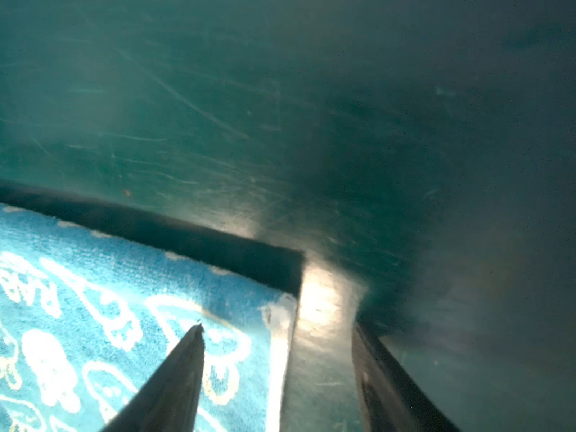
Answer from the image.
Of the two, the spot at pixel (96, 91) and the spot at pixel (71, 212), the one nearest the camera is the spot at pixel (96, 91).
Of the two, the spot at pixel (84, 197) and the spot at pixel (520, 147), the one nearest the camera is the spot at pixel (520, 147).
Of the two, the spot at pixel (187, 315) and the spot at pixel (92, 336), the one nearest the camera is the spot at pixel (187, 315).
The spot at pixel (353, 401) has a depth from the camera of 11.1 centimetres.
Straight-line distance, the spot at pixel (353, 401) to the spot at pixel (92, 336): 13.5 centimetres.
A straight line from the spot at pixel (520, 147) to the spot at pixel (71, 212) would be 18.1 centimetres long.
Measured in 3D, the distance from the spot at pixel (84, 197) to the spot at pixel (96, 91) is 4.9 centimetres.
